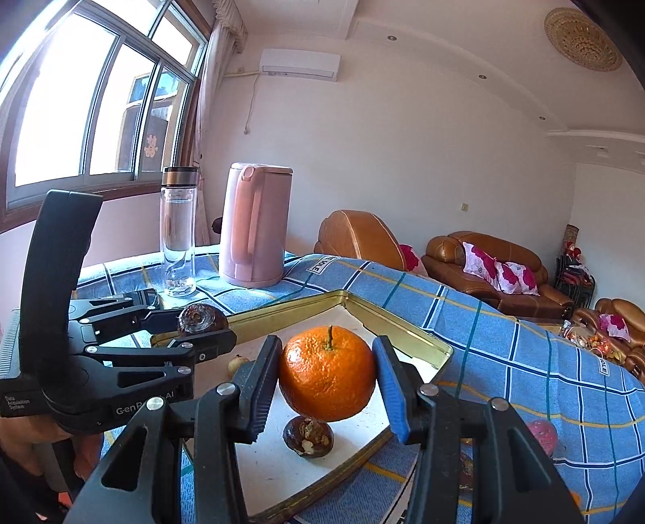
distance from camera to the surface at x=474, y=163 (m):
2.29
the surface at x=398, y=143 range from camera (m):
2.21
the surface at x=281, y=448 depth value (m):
0.16
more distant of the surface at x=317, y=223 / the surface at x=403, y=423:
surface at x=317, y=223
